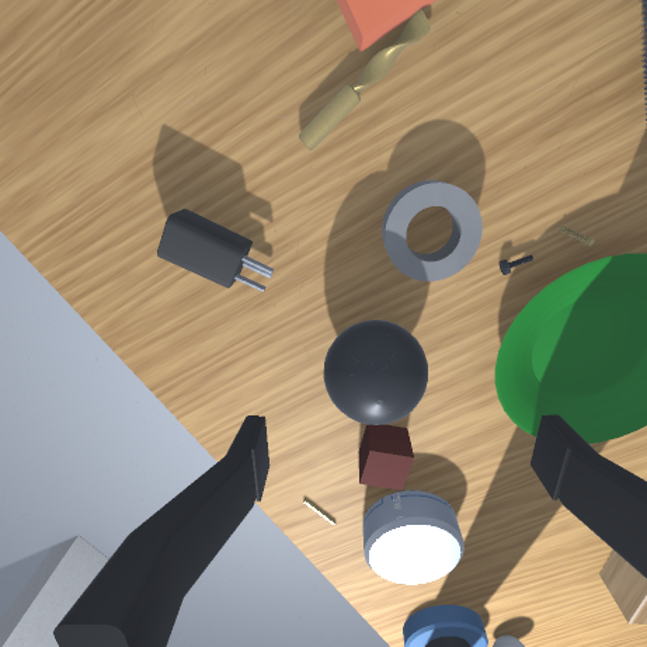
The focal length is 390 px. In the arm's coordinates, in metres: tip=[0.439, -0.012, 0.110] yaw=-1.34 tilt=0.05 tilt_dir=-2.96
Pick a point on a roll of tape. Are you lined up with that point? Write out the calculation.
Roll of tape: pixel (455, 244)
Where the gripper would land: (384, 350)
Offset right in the picture ~ 0.044 m
Offset up in the picture ~ 0.051 m
Picture right, in the arm's axes = (cos(yaw), sin(yaw)) = (cos(-1.34), sin(-1.34)) = (0.229, -0.973)
Picture up, in the arm's axes = (-sin(yaw), cos(yaw)) = (0.973, 0.229)
Move = offset right * picture right + offset up * picture up = 0.044 * (0.229, -0.973) + 0.051 * (0.973, 0.229) = (0.060, -0.031) m
Goal = tip + move = (0.439, -0.012) + (0.060, -0.031) = (0.499, -0.043) m
Length of the move = sqrt(0.060**2 + (-0.031)**2) = 0.068 m
Lined up (within 0.02 m)? 0.068 >= 0.02, so no
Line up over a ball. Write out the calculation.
Ball: pixel (375, 372)
Where the gripper would land: (384, 350)
Offset right in the picture ~ -0.005 m
Offset up in the picture ~ -0.009 m
Picture right, in the arm's axes = (cos(yaw), sin(yaw)) = (cos(-1.34), sin(-1.34)) = (0.229, -0.973)
Picture up, in the arm's axes = (-sin(yaw), cos(yaw)) = (0.973, 0.229)
Move = offset right * picture right + offset up * picture up = -0.005 * (0.229, -0.973) + (-0.009) * (0.973, 0.229) = (-0.010, 0.003) m
Goal = tip + move = (0.439, -0.012) + (-0.010, 0.003) = (0.429, -0.009) m
Length of the move = sqrt((-0.010)**2 + 0.003**2) = 0.010 m
Lined up to begin with (within 0.02 m)? 0.010 < 0.02, so yes
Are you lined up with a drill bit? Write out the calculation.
Drill bit: pixel (367, 79)
Where the gripper would land: (384, 350)
Offset right in the picture ~ -0.010 m
Offset up in the picture ~ 0.135 m
Picture right, in the arm's axes = (cos(yaw), sin(yaw)) = (cos(-1.34), sin(-1.34)) = (0.229, -0.973)
Picture up, in the arm's axes = (-sin(yaw), cos(yaw)) = (0.973, 0.229)
Move = offset right * picture right + offset up * picture up = -0.010 * (0.229, -0.973) + 0.135 * (0.973, 0.229) = (0.129, 0.041) m
Goal = tip + move = (0.439, -0.012) + (0.129, 0.041) = (0.568, 0.029) m
Length of the move = sqrt(0.129**2 + 0.041**2) = 0.135 m
Lined up (within 0.02 m)? 0.135 >= 0.02, so no
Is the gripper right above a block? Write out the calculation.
Block: pixel (385, 456)
Where the gripper would land: (384, 350)
Offset right in the picture ~ 0.007 m
Offset up in the picture ~ -0.098 m
Picture right, in the arm's axes = (cos(yaw), sin(yaw)) = (cos(-1.34), sin(-1.34)) = (0.229, -0.973)
Picture up, in the arm's axes = (-sin(yaw), cos(yaw)) = (0.973, 0.229)
Move = offset right * picture right + offset up * picture up = 0.007 * (0.229, -0.973) + (-0.098) * (0.973, 0.229) = (-0.094, -0.029) m
Goal = tip + move = (0.439, -0.012) + (-0.094, -0.029) = (0.345, -0.041) m
Length of the move = sqrt((-0.094)**2 + (-0.029)**2) = 0.098 m
Lined up (within 0.02 m)? 0.098 >= 0.02, so no
